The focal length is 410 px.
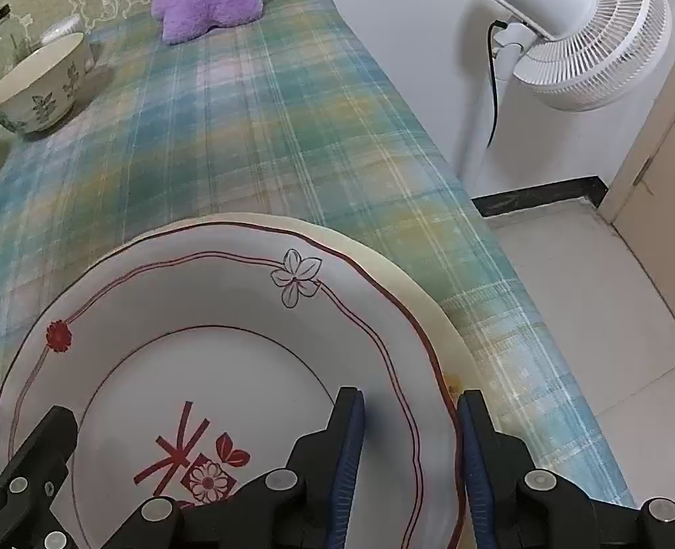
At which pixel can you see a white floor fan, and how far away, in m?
(572,33), 0.430 m

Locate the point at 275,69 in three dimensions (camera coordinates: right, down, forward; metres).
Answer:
(-0.060, -0.179, 0.330)

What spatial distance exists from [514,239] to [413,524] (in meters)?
1.13

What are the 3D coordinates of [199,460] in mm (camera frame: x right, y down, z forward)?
(-52, 65, 132)

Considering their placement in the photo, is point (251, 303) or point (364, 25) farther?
point (364, 25)

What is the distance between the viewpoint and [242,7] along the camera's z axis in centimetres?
38.5

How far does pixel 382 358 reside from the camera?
0.12 meters

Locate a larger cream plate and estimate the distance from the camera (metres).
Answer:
[411,294], 0.133 metres

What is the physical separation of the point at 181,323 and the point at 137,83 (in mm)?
320

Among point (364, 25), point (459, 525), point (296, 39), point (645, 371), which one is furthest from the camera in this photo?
point (645, 371)

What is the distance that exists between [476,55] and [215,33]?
1.667ft

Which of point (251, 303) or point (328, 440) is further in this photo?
point (251, 303)

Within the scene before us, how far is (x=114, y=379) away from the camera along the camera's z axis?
149 mm

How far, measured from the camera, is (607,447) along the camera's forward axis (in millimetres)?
144

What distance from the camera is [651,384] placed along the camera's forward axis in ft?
2.69

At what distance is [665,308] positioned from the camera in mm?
932

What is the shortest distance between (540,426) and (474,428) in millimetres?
86

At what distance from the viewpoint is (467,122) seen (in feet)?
2.69

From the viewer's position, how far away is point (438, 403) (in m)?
0.11
